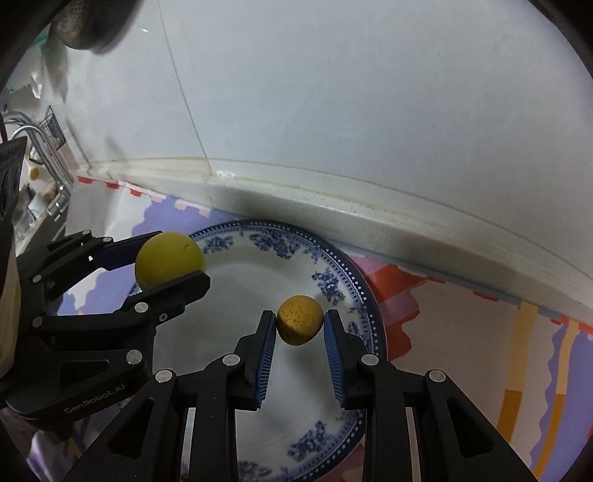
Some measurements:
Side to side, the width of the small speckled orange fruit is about 2.8 centimetres.
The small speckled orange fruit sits 11.2 centimetres from the camera.
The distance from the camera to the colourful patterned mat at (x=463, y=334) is 12.9 centimetres.
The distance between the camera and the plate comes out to 16.1 centimetres.
